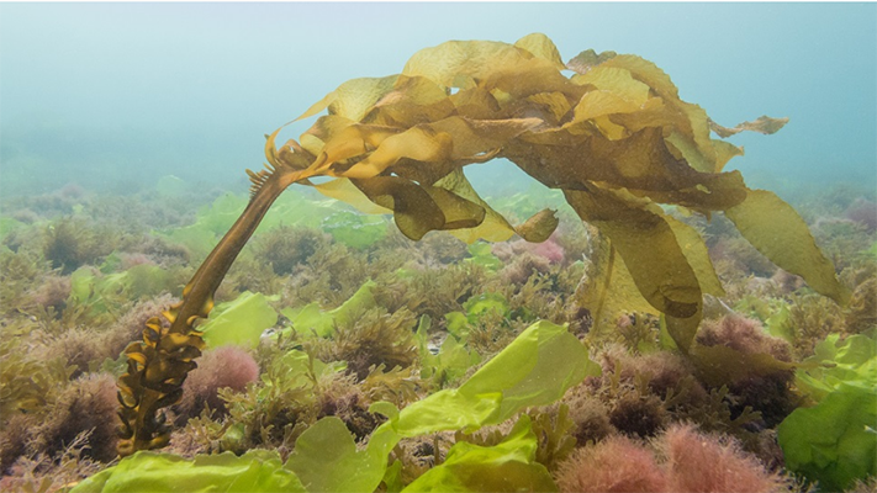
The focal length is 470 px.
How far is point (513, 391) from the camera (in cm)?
45.2
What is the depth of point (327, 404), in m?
0.708
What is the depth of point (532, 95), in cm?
60.8
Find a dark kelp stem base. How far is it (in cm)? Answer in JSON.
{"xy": [180, 330], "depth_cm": 50.6}
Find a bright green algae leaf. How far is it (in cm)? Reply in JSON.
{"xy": [506, 382], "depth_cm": 44.3}
